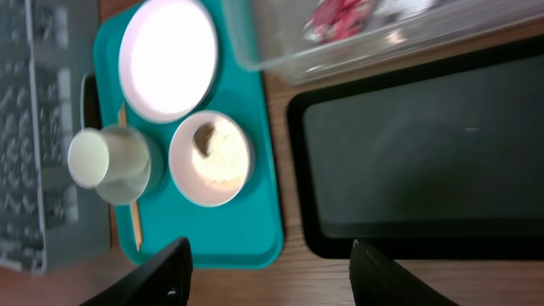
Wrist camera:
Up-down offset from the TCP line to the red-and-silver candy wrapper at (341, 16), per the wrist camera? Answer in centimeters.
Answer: up by 8.1
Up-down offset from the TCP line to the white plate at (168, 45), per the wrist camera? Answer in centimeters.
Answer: up by 4.5
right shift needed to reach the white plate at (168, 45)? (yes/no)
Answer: No.
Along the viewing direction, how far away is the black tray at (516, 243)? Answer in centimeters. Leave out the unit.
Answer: 26.1
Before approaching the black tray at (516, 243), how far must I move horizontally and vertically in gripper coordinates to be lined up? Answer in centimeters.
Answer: right by 23.5, down by 11.7
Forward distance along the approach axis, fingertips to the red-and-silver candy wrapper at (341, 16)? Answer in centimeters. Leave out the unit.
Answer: 26.1
